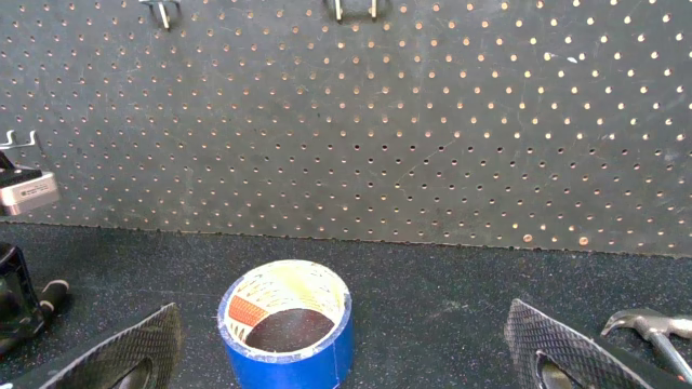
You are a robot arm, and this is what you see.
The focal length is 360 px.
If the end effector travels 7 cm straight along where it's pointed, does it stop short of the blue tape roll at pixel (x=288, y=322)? Yes
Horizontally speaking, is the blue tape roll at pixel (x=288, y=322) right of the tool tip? No
